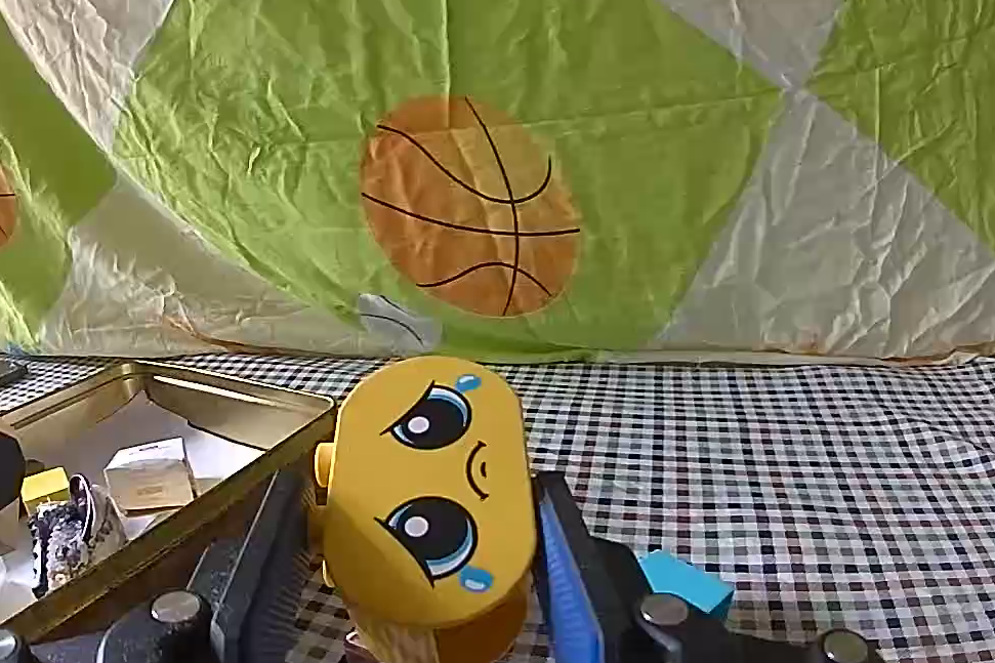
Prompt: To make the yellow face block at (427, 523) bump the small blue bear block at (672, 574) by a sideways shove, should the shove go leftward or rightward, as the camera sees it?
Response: rightward

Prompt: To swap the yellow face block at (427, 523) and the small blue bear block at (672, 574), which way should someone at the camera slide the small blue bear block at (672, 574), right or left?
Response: left

